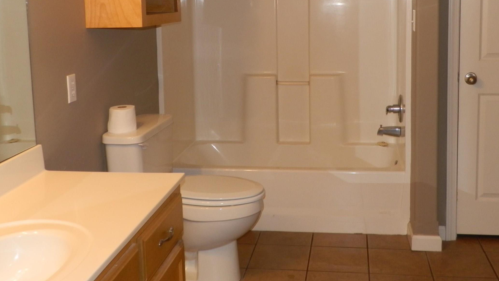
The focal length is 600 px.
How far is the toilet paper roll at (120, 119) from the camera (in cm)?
284.5
